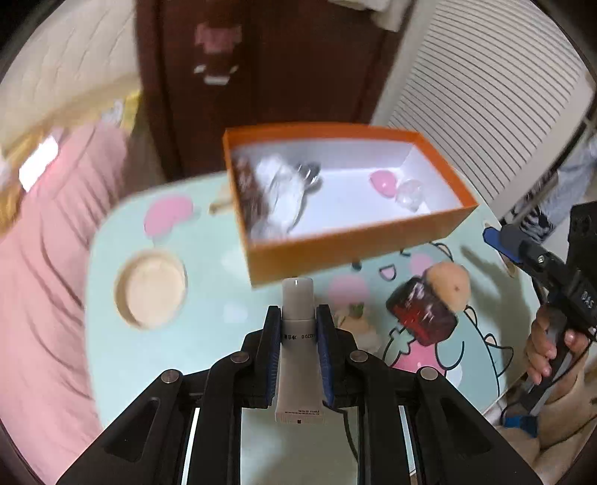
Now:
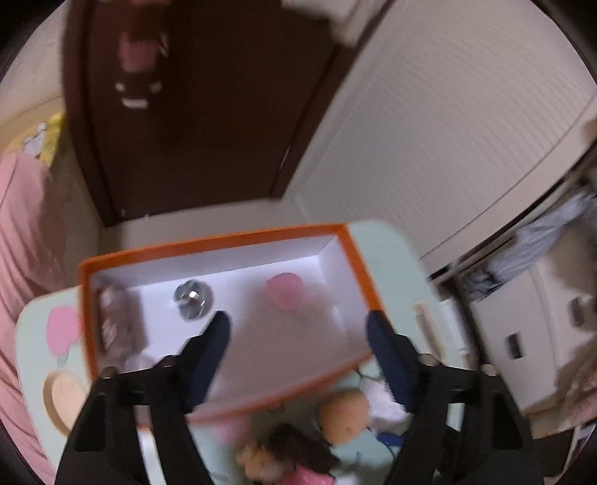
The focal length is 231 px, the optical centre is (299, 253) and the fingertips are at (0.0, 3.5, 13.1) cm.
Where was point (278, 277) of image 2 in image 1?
[376, 173]
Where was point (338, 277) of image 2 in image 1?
[426, 177]
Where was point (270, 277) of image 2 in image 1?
[370, 173]
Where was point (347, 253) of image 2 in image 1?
[428, 157]
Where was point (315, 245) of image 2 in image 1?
[399, 153]
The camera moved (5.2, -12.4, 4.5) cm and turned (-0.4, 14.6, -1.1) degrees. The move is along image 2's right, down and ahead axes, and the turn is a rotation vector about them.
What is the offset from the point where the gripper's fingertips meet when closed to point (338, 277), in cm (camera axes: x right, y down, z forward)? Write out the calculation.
In image 1: (426, 177)
Lens distortion: too large to triangulate
Depth ≈ 24.2 cm
Right of the camera = (x - centre x) × depth / focal length = (338 - 299) × 24.2 / 231 = 4.1 cm
Down from the camera = (y - centre y) × depth / focal length = (277 - 253) × 24.2 / 231 = 2.5 cm
From the fingertips = (right, down, depth) - fingertips = (4.1, 2.5, 24.2) - (0.0, 3.5, 13.1) = (4.1, -1.0, 11.1) cm
Between the fingers? no
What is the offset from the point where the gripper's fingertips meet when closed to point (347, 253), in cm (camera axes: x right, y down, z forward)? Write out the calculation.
In image 1: (428, 157)
Lens distortion: too large to triangulate
Depth ≈ 22.5 cm
Right of the camera = (x - centre x) × depth / focal length = (347 - 299) × 22.5 / 231 = 4.7 cm
Down from the camera = (y - centre y) × depth / focal length = (253 - 253) × 22.5 / 231 = 0.0 cm
From the fingertips = (right, down, depth) - fingertips = (4.7, 0.0, 22.5) - (0.0, 3.5, 13.1) = (4.7, -3.5, 9.4) cm
Between the fingers? no
